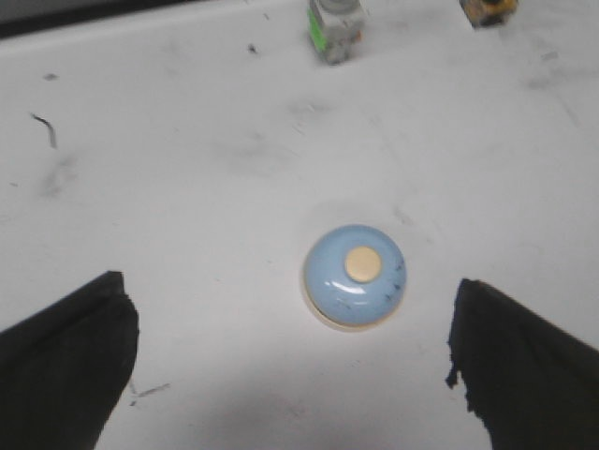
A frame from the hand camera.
Between the surface at column 27, row 359 and the surface at column 297, row 64, how much farther out is the latter, in centimeters?
Answer:
28.1 centimetres
What is the depth value of the surface at column 44, row 335, in centimeters?
Answer:
7.0 centimetres
Depth check: which is nearer the camera, the surface at column 57, row 431 or the surface at column 220, row 39?
Answer:
The surface at column 57, row 431
Please tell me the depth of the surface at column 534, row 217 as seen from the camera. [centimeters]
Answer:
30.5 centimetres
Checking: how far is the surface at column 251, row 230 from my camera right now, in centimeters?
Answer:
29.3 centimetres
What distance is there between the surface at column 534, row 217 and the surface at column 220, row 39, in centimeters?
Answer:
25.8 centimetres
Measure the straight-line distance from the surface at column 297, row 64 to the surface at column 44, row 335. [centimeters]
Answer:
30.6 centimetres
